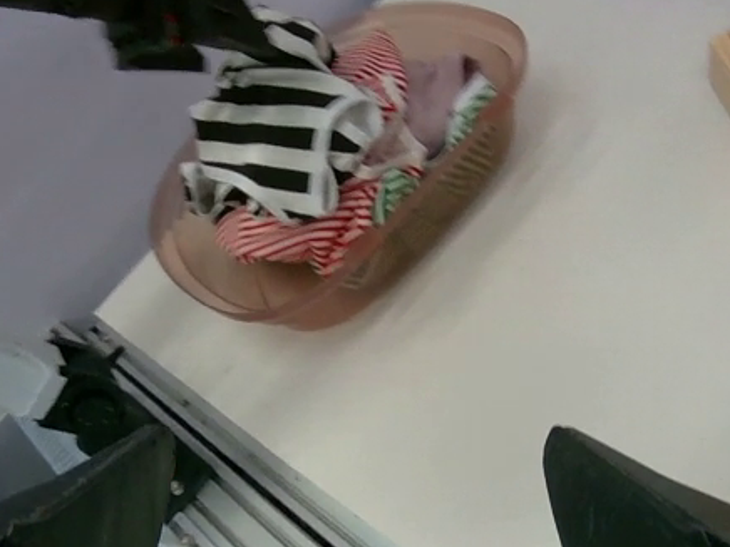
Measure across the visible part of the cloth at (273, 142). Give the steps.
True size ≈ 18.5 cm
Edge pixels: (234, 208), (331, 48)
Size in pixels = √((331 − 234)² + (208 − 48)²) = 187 px
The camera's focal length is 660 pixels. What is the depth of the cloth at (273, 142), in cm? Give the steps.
Depth = focal length × true size / size in pixels = 660 × 18.5 / 187 = 65.3 cm
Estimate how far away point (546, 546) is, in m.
0.480
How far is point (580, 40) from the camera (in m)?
0.766
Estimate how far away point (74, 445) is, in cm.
75.2
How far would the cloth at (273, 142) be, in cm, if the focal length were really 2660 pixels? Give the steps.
Depth = focal length × true size / size in pixels = 2660 × 18.5 / 187 = 263.2 cm
